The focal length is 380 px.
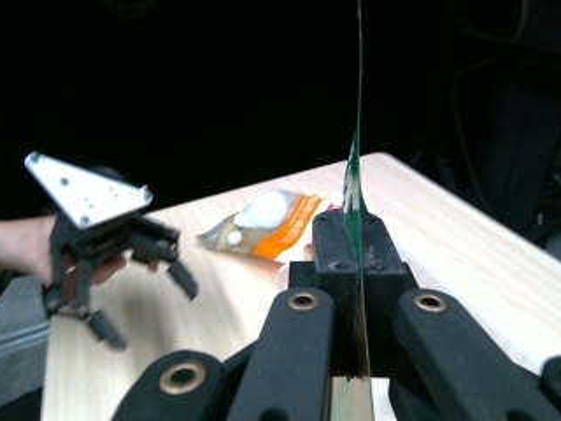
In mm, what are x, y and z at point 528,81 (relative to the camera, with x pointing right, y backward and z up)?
(839, -1225, 436)

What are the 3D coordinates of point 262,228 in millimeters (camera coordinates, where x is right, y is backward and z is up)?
(-24, -534, -26)

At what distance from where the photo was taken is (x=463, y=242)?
523 millimetres

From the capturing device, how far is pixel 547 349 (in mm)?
372

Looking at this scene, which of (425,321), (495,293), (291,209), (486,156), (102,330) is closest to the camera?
(425,321)

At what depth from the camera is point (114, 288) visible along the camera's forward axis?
1.646 ft

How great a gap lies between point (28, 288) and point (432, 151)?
1.592m

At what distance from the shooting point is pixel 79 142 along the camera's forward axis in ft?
2.887

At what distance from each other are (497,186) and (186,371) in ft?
5.438

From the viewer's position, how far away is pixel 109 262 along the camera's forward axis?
387mm

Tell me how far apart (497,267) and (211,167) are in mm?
767

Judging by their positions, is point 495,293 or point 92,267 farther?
point 495,293

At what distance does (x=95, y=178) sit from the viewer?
0.322 metres

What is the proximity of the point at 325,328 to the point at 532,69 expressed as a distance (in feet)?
4.882

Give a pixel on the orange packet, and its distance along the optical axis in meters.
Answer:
(274,221), 0.546 meters

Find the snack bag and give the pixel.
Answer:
[353,176]

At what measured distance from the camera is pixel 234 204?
64.6cm

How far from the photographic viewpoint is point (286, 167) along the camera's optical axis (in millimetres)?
1179

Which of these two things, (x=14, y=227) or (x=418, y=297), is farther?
(x=14, y=227)
